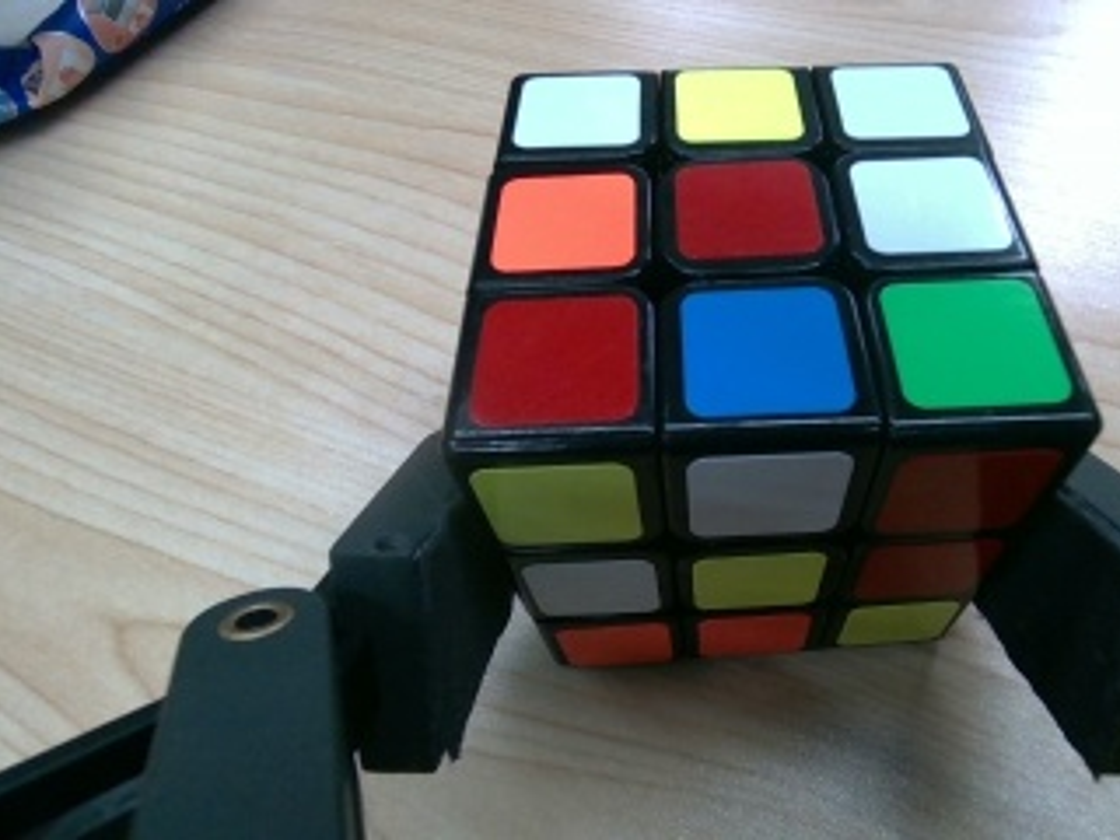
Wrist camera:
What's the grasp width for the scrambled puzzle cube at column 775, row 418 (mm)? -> 52mm
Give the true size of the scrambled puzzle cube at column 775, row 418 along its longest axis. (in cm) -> 7.5cm
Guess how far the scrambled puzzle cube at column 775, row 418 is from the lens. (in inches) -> 2.4in
